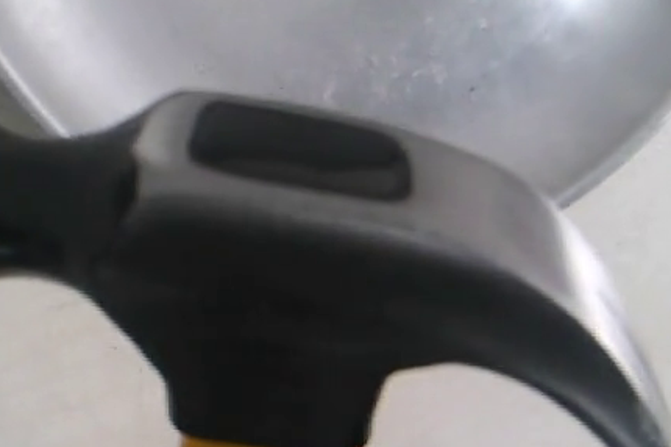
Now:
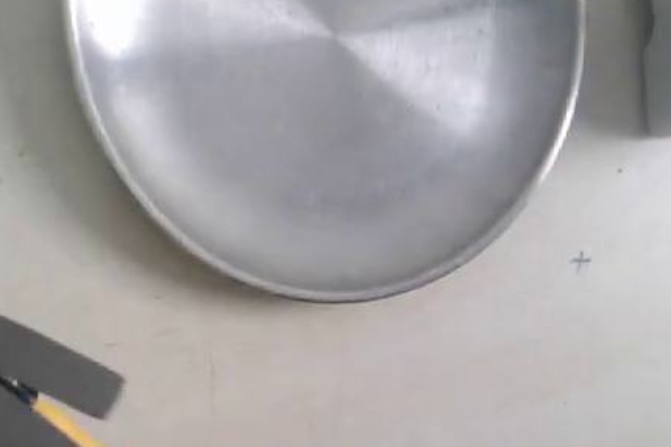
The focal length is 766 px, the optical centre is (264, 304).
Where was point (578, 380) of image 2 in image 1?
[656, 364]
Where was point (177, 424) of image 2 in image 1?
[88, 432]
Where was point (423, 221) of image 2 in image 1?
[495, 141]
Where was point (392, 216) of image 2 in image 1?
[448, 130]
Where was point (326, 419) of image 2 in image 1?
hidden
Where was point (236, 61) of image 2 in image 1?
out of view
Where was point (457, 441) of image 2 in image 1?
[486, 442]
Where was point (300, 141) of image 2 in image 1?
out of view
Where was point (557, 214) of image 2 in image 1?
out of view
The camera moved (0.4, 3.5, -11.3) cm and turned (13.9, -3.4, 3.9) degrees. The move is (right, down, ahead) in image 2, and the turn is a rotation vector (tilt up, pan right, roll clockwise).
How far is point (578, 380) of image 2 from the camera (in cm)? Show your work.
Match in image 1: (656, 364)
Lens distortion: small
With the camera's turn undone = (656, 364) rotated by (-13.9, 3.4, -3.9) degrees = (746, 532)
Shift in x = 746 - 578 = 168 px
Pixels from centre = 746 - 264 = 482 px
Depth = (focal length * move right - pixels from centre * move ahead) / shift = (766 * 0.4 - 482 * (-11.3)) / 168 = (306.4 - (-5446.6)) / 168 = 5753 / 168 = 34.2 cm
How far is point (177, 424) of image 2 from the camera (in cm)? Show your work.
Match in image 1: (88, 432)
Lens distortion: small
With the camera's turn undone = (88, 432) rotated by (-13.9, 3.4, -3.9) degrees = (140, 644)
Shift in y = 644 - 424 = 220 px
Pixels from centre = 644 - 304 = 340 px
Depth = (focal length * move down - pixels from centre * move ahead) / shift = (766 * 3.5 - 340 * (-11.3)) / 220 = (2681 - (-3842)) / 220 = 6523 / 220 = 29.6 cm
